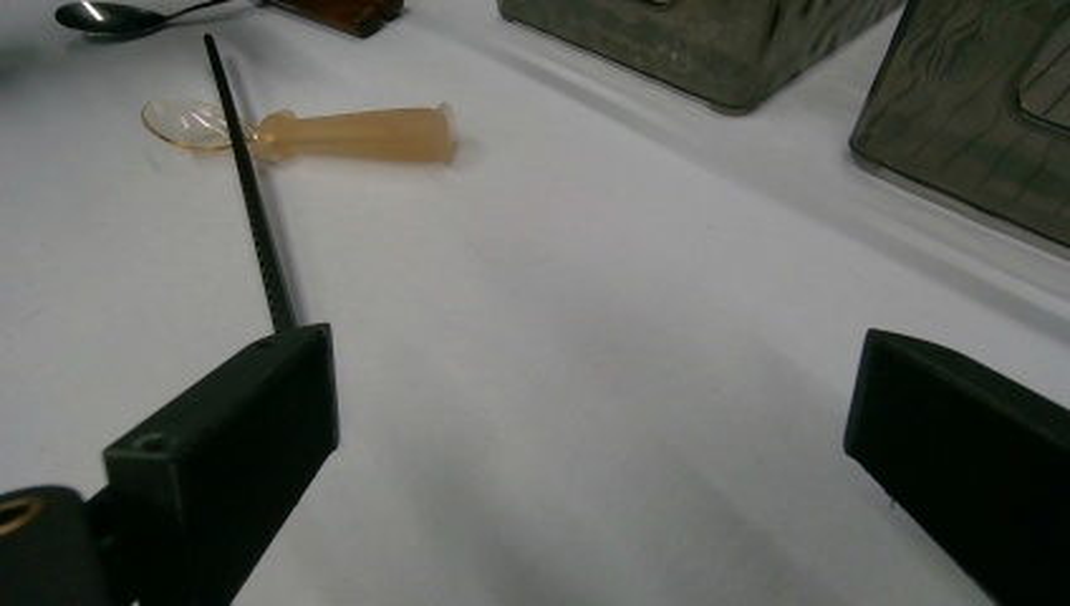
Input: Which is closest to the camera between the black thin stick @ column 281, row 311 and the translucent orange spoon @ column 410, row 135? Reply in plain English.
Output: The black thin stick sits closer.
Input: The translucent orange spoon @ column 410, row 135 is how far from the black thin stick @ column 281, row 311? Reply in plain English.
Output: 3 inches
